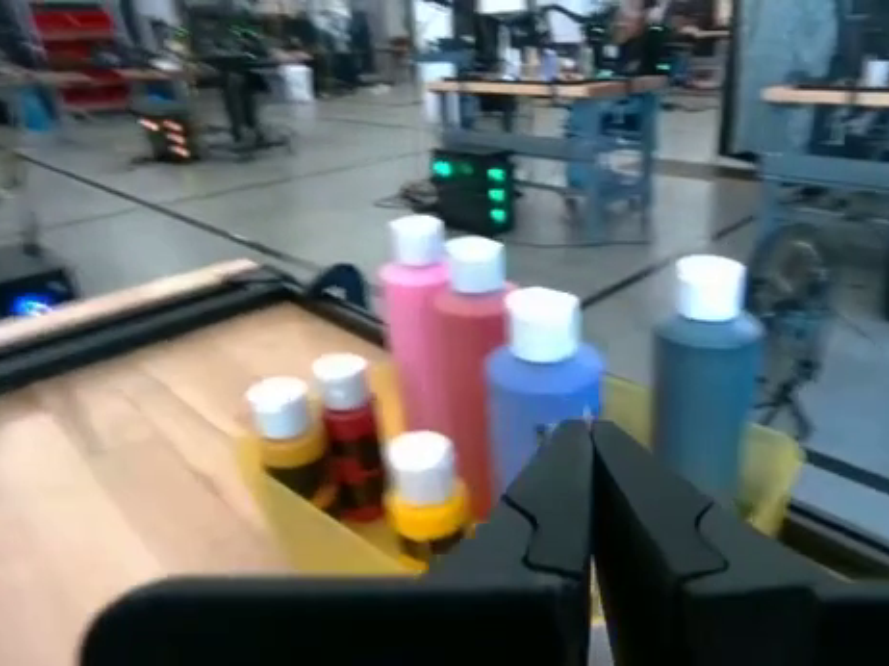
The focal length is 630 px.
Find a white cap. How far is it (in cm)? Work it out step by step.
Pixel: (543, 308)
Edge pixels: (542, 287), (542, 362)
Apparent size = 362 − 287 = 75 px
True size ≈ 3.2 cm
Distance from the camera = focal length × true size ÷ apparent size = 630 × 3.2 ÷ 75 = 26.9 cm
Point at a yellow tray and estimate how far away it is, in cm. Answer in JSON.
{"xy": [333, 547], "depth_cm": 28.9}
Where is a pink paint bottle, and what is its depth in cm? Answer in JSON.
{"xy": [414, 272], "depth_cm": 35.3}
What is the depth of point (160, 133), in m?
5.495
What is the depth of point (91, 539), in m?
0.370
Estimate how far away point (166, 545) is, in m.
0.363
